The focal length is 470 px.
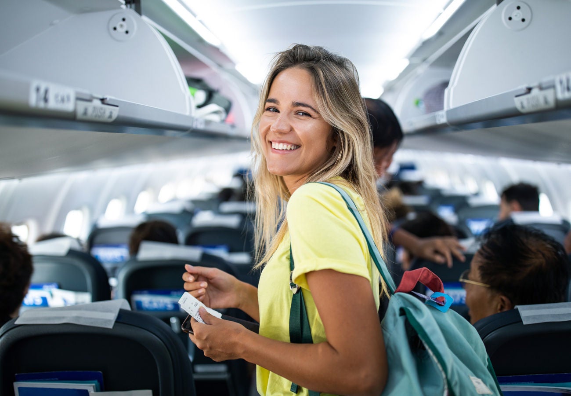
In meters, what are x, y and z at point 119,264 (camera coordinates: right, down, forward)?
(-1.65, 0.66, 4.67)

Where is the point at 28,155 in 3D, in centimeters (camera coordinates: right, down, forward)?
(-124, -20, 227)

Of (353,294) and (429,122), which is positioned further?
(429,122)

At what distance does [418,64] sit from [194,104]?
2261 millimetres

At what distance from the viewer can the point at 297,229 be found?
4.04ft

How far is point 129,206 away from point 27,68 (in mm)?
8350

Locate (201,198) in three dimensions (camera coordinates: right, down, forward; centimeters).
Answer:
(-184, 1, 1027)

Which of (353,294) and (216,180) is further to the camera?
(216,180)

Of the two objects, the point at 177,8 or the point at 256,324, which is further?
the point at 177,8

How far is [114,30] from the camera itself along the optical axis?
2.33 m

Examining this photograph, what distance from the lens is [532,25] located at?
7.17 feet

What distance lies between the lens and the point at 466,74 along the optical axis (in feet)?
8.29

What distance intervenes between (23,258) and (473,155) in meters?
5.71

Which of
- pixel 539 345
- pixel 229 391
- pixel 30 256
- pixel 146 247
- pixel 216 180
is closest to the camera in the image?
pixel 539 345

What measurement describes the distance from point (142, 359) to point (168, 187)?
12901 mm

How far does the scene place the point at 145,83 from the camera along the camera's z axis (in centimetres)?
243

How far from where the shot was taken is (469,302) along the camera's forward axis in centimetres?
210

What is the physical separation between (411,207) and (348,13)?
4970 mm

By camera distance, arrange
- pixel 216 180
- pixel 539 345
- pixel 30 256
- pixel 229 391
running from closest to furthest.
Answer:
1. pixel 539 345
2. pixel 30 256
3. pixel 229 391
4. pixel 216 180

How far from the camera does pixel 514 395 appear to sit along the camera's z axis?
1574 millimetres

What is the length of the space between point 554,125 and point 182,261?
194 cm

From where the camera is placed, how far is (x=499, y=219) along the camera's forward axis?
5.00 m

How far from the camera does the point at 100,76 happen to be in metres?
2.20
